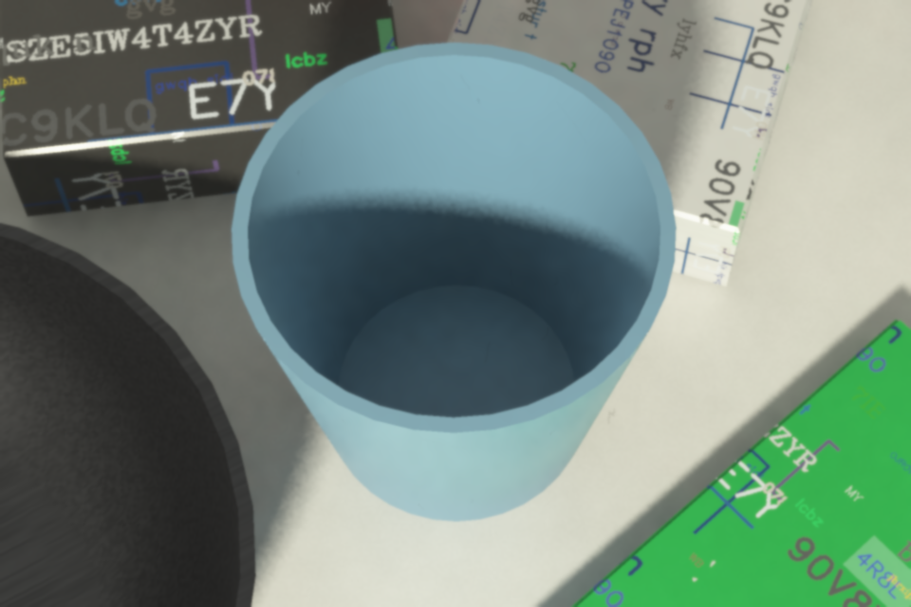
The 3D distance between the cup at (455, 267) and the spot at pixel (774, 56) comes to 8.8 cm.
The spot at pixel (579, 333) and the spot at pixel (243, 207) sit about 9.3 cm from each other.
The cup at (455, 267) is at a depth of 45.1 cm.
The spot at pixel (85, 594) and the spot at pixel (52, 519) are 1.9 cm apart.
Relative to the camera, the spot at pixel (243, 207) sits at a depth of 38.0 cm.
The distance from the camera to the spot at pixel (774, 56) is 45.6 cm.
